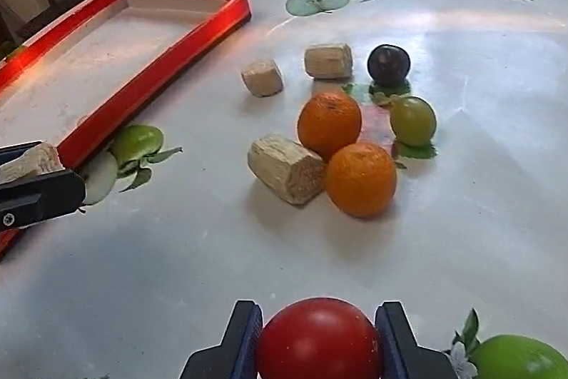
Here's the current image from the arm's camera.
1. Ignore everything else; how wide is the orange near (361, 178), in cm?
Around 3.4 centimeters, I'd say.
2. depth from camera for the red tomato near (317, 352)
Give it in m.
Roughly 0.097 meters from the viewpoint.
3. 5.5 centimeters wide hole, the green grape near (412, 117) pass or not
Yes.
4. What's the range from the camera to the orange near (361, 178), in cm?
It's 20.1 centimeters away.
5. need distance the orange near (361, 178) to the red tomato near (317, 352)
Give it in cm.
Best guess: 11.6 centimeters.
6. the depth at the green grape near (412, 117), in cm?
Approximately 22.9 centimeters.
